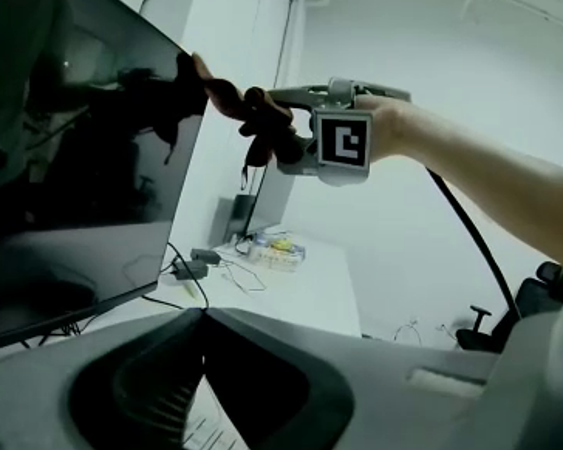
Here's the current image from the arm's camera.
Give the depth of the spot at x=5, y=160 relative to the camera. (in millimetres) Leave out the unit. 87
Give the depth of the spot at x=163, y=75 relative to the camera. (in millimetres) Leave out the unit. 210
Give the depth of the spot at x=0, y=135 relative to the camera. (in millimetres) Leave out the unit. 78
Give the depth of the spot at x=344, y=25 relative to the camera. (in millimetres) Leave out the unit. 1688
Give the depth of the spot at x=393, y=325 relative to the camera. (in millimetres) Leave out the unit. 1950
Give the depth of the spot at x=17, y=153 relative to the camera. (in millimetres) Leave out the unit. 95
